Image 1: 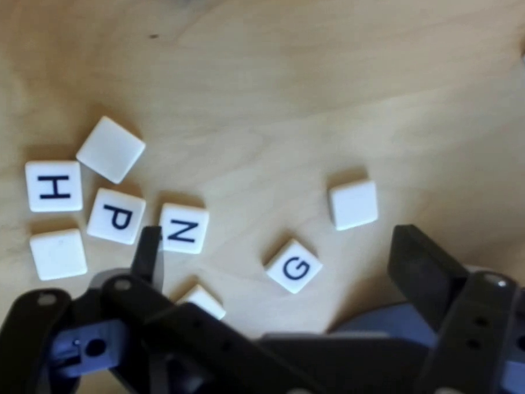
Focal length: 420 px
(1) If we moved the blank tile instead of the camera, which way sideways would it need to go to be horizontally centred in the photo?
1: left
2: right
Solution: 2: right
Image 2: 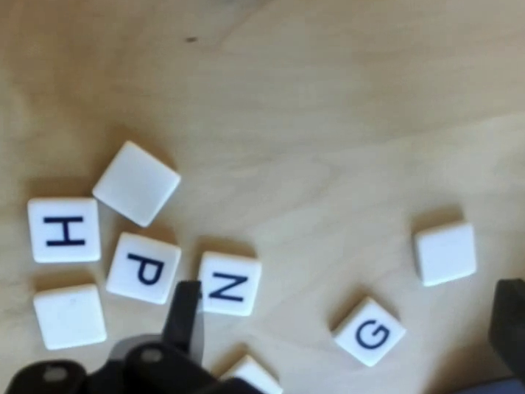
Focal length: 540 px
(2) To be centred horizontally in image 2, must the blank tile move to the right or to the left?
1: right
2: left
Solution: 1: right
